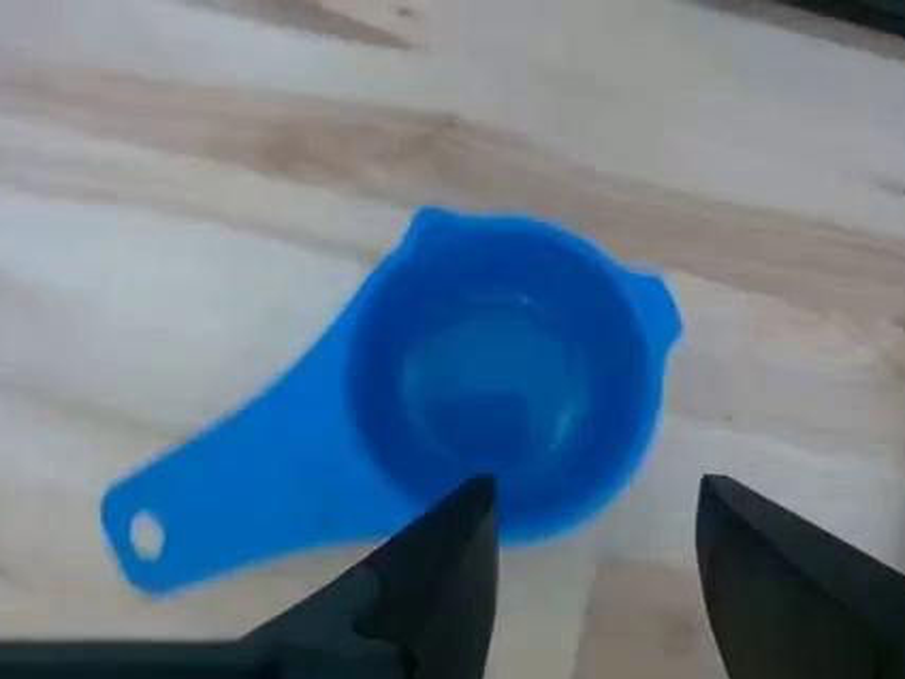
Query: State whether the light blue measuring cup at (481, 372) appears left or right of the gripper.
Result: Left
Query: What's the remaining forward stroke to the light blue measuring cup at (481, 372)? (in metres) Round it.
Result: 0.07 metres
